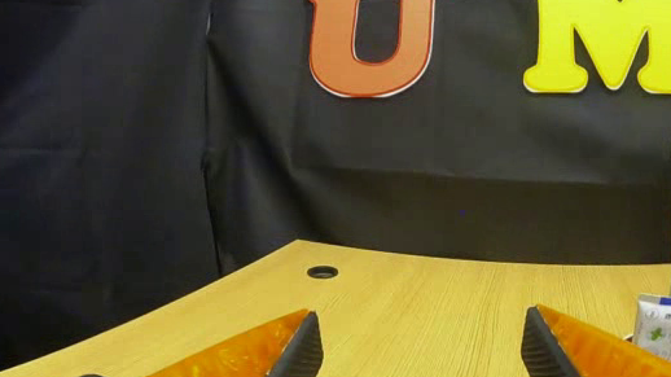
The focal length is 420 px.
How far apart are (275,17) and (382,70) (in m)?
0.279

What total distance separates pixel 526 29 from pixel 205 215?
2.595 ft

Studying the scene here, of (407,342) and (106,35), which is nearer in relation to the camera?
(407,342)

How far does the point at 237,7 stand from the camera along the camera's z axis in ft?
2.643

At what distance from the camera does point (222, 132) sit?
88.2 centimetres

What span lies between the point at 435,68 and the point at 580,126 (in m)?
0.286

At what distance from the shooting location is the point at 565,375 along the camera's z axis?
0.295ft

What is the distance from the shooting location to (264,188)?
0.907m

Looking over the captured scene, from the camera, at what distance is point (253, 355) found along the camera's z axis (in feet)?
0.384

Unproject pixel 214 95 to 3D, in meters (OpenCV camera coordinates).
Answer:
(-0.274, -0.222, 0.867)

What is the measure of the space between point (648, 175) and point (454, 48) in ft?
1.435

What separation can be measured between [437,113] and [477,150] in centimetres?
10.6

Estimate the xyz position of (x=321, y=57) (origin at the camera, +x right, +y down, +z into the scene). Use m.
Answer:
(-0.035, -0.296, 0.799)

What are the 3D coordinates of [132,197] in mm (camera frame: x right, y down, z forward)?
(-422, 31, 786)

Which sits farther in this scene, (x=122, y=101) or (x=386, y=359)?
(x=122, y=101)

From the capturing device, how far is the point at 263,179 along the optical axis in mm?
906

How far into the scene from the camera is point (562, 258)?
0.668m

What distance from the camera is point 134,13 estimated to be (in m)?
0.713

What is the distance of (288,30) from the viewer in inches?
32.15

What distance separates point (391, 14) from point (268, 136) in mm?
376
